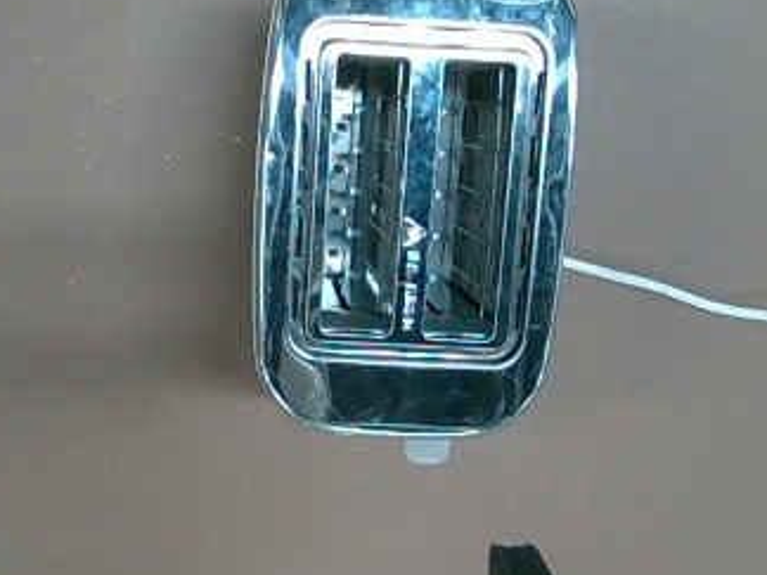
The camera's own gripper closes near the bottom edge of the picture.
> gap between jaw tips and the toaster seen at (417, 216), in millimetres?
305
